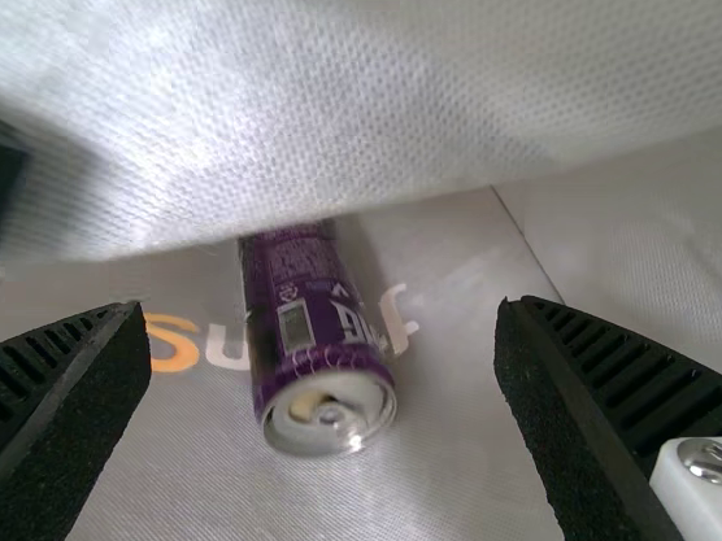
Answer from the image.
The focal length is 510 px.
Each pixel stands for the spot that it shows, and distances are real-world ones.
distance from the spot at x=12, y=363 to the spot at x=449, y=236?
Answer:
27.4 cm
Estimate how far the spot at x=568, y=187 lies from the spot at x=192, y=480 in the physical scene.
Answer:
29.0 cm
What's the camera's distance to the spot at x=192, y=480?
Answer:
25.8 cm
